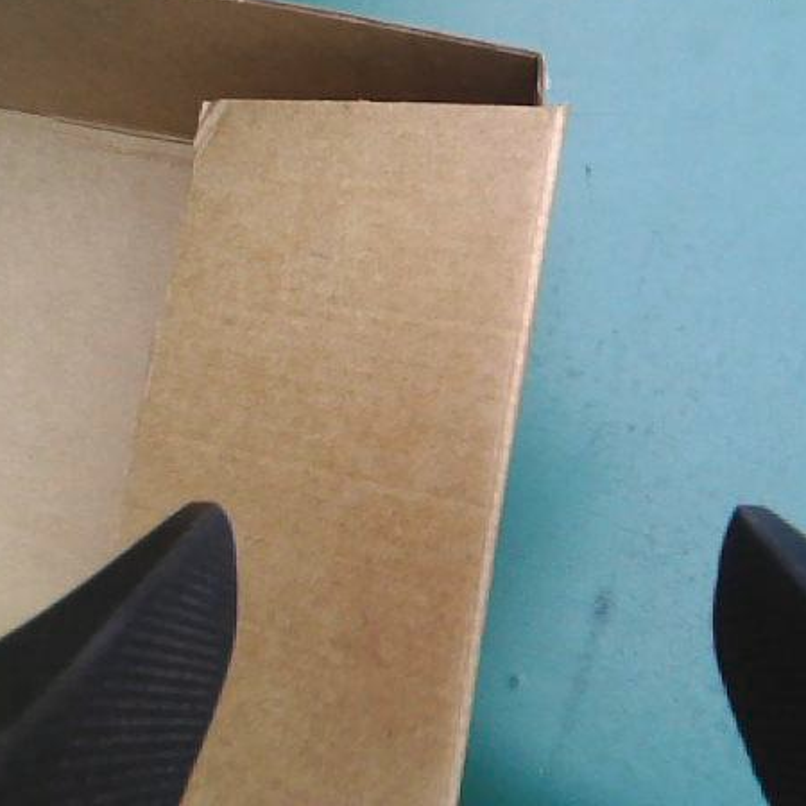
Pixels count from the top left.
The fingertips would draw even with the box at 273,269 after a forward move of 98 millimeters.
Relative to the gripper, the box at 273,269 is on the left.
